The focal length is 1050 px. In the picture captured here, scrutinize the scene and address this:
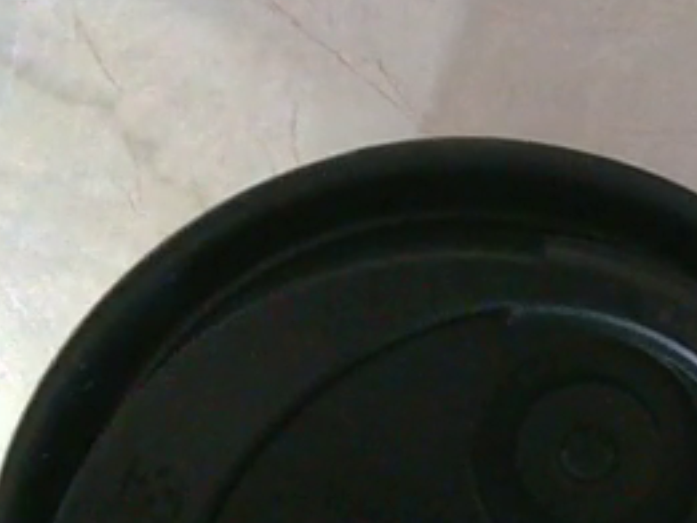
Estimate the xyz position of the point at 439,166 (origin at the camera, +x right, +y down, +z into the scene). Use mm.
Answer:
(8, -8, 90)

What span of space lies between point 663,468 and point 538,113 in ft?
0.414

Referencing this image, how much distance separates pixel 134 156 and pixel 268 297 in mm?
129

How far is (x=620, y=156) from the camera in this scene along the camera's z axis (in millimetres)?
196

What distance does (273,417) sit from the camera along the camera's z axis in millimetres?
82

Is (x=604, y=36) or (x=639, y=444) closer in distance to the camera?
(x=639, y=444)

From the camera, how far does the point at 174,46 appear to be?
204 millimetres

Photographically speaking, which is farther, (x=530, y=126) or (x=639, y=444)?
(x=530, y=126)

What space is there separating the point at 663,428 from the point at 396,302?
0.023m

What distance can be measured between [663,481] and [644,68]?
13.1 cm

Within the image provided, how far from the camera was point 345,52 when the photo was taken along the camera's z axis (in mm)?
200

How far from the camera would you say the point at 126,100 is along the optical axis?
0.205 meters

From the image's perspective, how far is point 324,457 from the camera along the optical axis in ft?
0.267

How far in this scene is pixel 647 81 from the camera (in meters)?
0.194

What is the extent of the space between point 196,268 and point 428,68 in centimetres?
11.6

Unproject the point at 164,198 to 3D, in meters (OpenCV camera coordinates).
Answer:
(-0.034, -0.012, 0.205)

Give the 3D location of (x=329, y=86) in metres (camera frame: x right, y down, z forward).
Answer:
(-0.003, -0.033, 0.201)

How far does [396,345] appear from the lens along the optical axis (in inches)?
3.20

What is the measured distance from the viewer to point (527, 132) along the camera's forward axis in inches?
7.76

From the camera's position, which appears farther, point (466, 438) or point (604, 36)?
point (604, 36)
